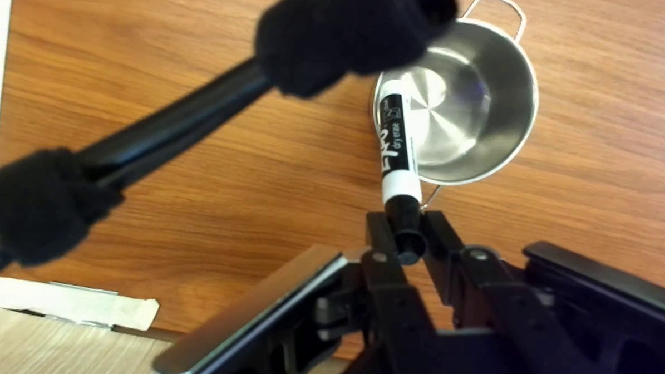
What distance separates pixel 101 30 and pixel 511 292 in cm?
30.1

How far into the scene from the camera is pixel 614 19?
0.31m

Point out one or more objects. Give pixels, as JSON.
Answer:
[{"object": "black cable", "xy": [166, 126]}]

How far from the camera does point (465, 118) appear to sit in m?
0.30

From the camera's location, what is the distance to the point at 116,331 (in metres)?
0.32

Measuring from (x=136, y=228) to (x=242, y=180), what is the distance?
3.38 inches

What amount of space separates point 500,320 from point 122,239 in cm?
28.7

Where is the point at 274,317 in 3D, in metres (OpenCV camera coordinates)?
(-0.014, 0.032, 0.098)

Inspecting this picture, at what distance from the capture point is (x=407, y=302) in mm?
98

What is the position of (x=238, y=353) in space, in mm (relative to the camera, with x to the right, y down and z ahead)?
(-20, 36, 87)

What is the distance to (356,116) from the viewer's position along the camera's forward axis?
307mm

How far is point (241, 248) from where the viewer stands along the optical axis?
314 mm

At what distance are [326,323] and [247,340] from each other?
0.02 metres

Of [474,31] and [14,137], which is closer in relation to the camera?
[474,31]

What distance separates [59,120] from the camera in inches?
11.31

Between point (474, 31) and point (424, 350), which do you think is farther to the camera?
point (474, 31)

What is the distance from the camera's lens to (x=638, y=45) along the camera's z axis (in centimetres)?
31.7

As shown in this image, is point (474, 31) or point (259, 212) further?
point (259, 212)
